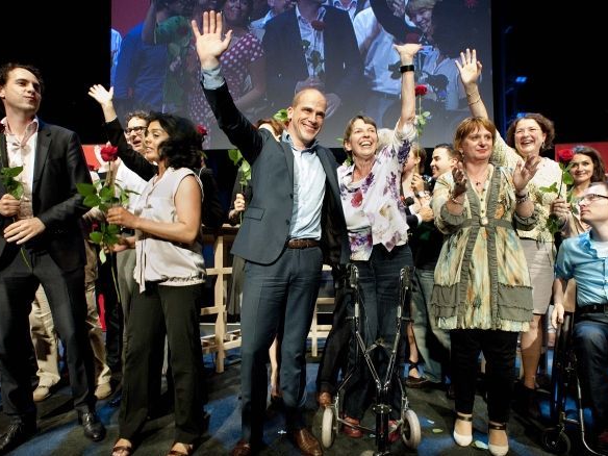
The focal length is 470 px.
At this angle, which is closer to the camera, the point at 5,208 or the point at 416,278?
the point at 5,208

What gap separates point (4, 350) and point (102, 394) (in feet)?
3.20

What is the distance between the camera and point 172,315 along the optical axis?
2.32 m

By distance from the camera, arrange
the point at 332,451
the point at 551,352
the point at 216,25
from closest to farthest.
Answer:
the point at 216,25 → the point at 332,451 → the point at 551,352

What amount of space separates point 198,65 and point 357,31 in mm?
2207

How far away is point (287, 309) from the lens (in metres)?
2.36

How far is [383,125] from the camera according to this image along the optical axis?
20.1 feet

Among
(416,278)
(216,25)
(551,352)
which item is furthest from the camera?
(551,352)

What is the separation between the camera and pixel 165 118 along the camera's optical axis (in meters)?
2.45

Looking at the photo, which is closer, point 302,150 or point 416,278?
point 302,150

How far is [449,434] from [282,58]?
5.01m

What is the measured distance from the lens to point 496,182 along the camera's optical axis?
2504 mm

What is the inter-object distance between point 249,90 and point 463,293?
4597 mm

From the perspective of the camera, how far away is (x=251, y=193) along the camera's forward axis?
95.5 inches

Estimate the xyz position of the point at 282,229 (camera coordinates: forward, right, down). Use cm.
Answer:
(225, -10, 1)

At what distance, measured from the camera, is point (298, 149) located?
2410mm

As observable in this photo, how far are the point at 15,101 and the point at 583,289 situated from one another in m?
3.33

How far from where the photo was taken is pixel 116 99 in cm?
650

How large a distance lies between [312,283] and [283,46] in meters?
4.66

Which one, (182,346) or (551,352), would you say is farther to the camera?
(551,352)

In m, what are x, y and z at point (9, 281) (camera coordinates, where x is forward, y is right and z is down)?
(2.48, -1.57, 0.29)

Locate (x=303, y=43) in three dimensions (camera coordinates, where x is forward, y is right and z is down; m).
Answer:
(6.15, -0.01, -2.43)

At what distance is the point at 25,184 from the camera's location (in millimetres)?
2540
